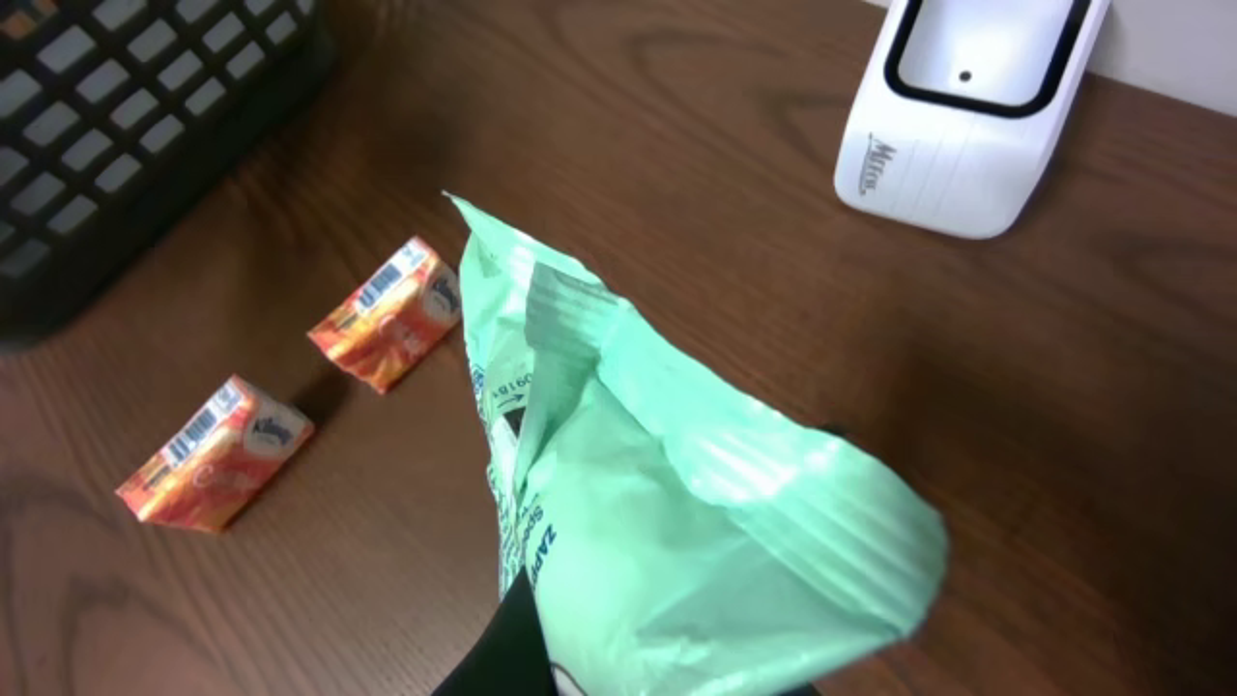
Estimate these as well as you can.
What's your best estimate of how long the packet @ 375,337 is? No need to be exact. Answer: About 7 cm
What gripper opening do I need for the package @ 217,463? No need to be exact. Answer: About 5 cm
Before the grasp: does the packet @ 375,337 fit within a 2.6 cm grip aperture? Answer: Nope
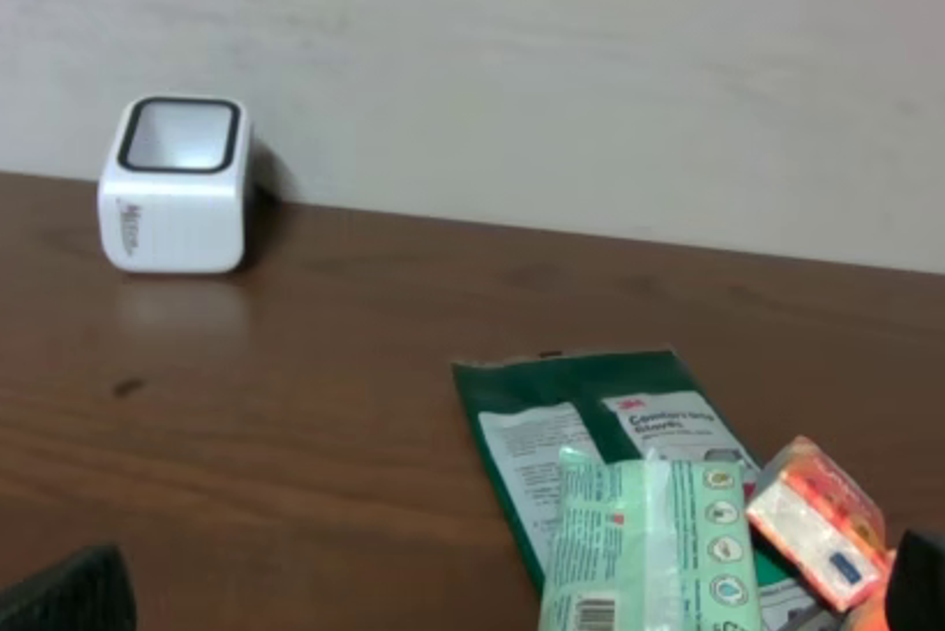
What gripper opening do I need for the white barcode scanner @ 172,183? No need to be exact. Answer: About 9 cm
